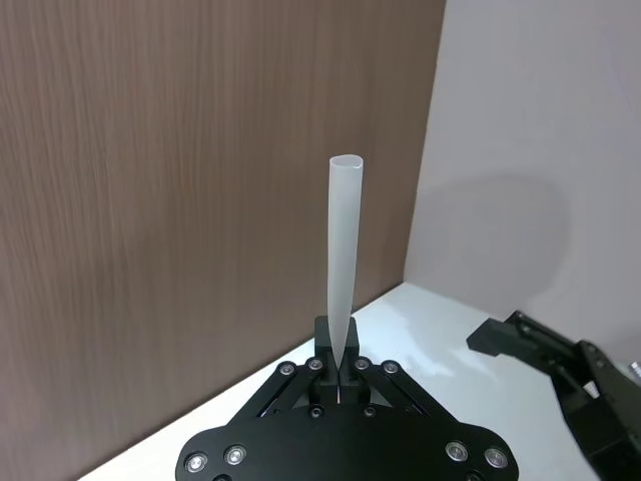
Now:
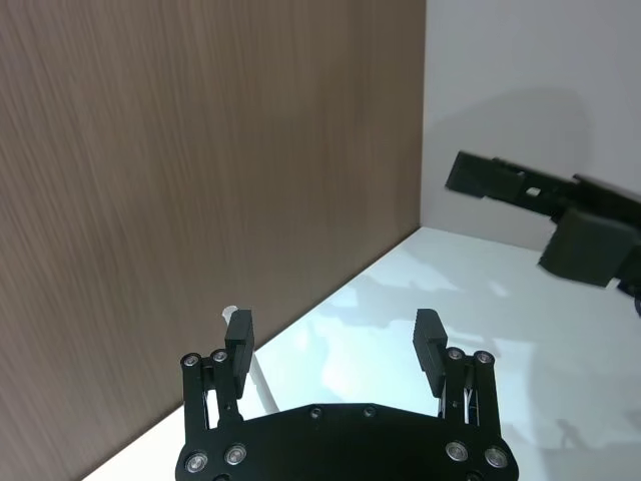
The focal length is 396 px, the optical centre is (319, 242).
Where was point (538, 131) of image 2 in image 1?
[522, 211]
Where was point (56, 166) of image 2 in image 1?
[78, 194]
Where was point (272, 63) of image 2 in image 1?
[289, 120]
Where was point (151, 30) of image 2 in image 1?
[187, 82]
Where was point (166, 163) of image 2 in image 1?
[178, 201]
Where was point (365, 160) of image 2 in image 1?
[359, 215]
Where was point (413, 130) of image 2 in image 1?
[407, 192]
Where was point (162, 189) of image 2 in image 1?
[170, 224]
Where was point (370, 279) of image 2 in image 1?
hidden
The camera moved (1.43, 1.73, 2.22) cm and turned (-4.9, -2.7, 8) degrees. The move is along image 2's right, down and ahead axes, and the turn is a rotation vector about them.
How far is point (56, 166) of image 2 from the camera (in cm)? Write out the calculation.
Same point in image 1: (78, 194)
Lens distortion: small
With the camera's turn undone = (78, 194) rotated by (4.9, 2.7, -8) degrees = (94, 193)
Disparity in x = 94 - 56 = 38 px
Pixels from centre = 94 - 319 = -225 px
Depth = (focal length * move right - pixels from centre * move ahead) / disparity = (396 * 1.43 - (-225) * 2.22) / 38 = (566.28 - (-499.5)) / 38 = 1065.78 / 38 = 28.0 cm
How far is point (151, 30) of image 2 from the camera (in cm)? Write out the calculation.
Same point in image 1: (187, 82)
Lens distortion: small
With the camera's turn undone = (187, 82) rotated by (4.9, 2.7, -8) degrees = (179, 64)
Disparity in y = 64 - 30 = 34 px
Pixels from centre = 64 - 242 = -178 px
Depth = (focal length * move down - pixels from centre * move ahead) / disparity = (396 * 1.73 - (-178) * 2.22) / 34 = (685.08 - (-395.16)) / 34 = 1080.24 / 34 = 31.8 cm
